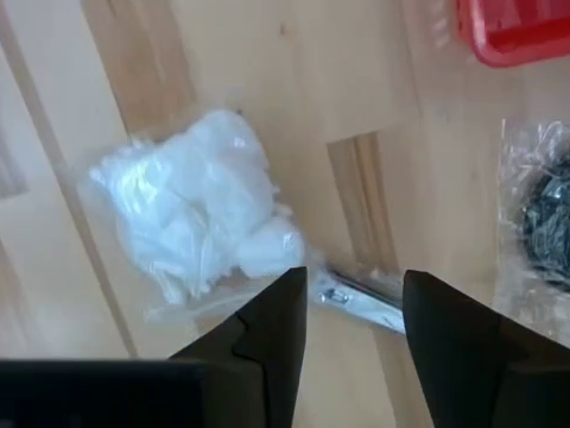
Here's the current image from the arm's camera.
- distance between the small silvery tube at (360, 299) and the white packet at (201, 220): 0.08 m
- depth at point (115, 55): 0.18 m
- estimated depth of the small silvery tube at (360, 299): 0.18 m
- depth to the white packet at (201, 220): 0.16 m
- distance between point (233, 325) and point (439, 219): 0.13 m
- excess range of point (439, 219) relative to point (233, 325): 0.10 m
